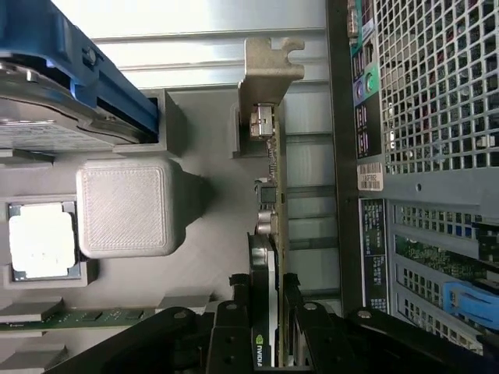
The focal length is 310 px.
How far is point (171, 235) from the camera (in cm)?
8.7
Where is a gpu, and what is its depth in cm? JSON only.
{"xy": [265, 264], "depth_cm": 13.8}
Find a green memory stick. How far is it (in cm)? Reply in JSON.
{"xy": [78, 319], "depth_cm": 20.9}
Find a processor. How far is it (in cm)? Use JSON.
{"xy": [43, 238], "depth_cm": 20.6}
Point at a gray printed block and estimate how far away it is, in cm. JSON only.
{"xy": [129, 207], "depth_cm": 8.6}
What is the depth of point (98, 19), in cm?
22.8
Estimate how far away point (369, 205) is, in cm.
21.7
